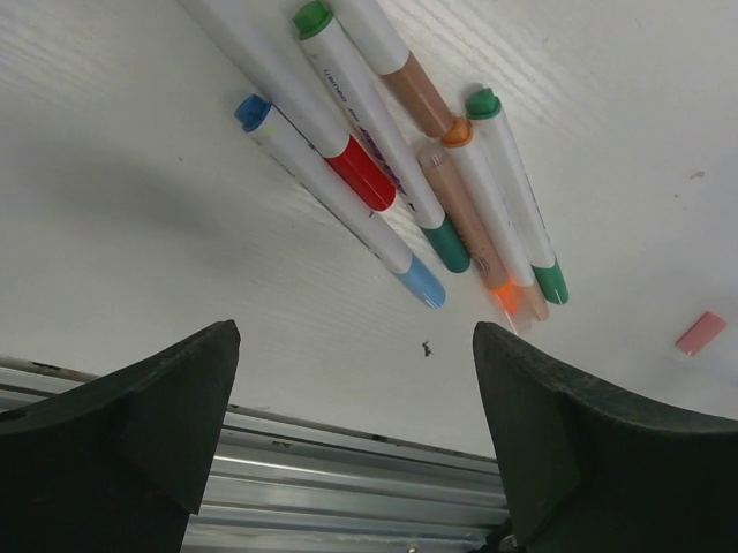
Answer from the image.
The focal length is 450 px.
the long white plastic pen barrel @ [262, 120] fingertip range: 77 millimeters
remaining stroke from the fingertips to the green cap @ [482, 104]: 72 millimeters
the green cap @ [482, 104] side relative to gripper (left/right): Right
